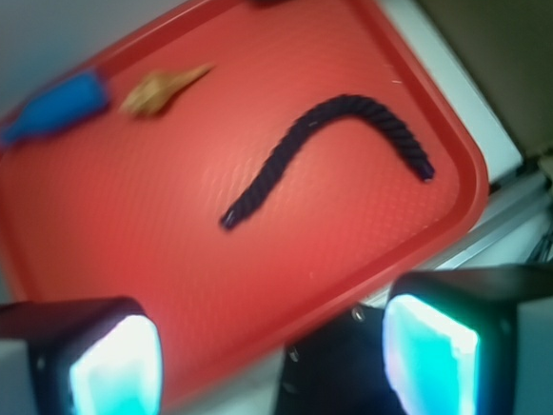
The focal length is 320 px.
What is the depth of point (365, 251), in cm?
27.4
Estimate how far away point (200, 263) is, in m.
0.279
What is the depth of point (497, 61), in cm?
25.5
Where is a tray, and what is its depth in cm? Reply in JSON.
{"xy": [107, 207], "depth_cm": 28.8}
